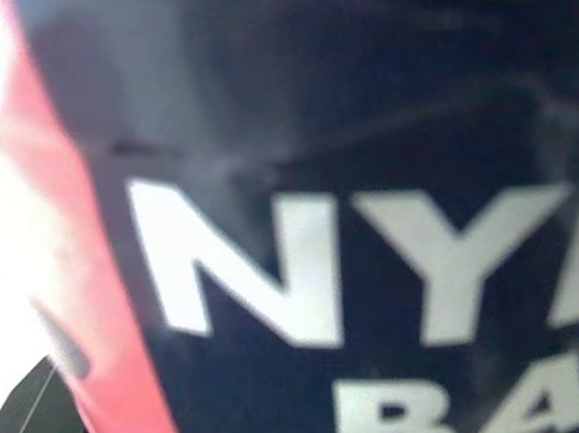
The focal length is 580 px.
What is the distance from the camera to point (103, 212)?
0.043 metres

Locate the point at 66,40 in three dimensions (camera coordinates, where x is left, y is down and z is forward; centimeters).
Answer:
(1.3, -1.1, 3.6)

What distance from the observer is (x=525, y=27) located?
3.3 centimetres

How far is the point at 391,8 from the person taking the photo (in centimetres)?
3.3

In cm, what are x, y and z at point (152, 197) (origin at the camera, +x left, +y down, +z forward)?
(0.9, -0.1, 4.1)

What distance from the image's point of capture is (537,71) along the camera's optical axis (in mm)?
34

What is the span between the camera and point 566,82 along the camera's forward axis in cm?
3.4

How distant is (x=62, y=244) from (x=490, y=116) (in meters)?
0.033

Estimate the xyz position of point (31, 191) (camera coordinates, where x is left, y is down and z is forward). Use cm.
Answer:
(1.9, -0.2, 4.5)

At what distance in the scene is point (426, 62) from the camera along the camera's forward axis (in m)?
0.034

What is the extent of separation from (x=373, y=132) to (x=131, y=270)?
0.022m

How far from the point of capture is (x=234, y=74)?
0.035 m

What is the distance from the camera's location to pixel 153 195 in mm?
41

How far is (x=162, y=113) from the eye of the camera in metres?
0.037

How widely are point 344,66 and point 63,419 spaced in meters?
0.051

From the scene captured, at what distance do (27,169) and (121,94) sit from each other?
12mm

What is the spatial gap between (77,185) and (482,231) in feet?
0.094
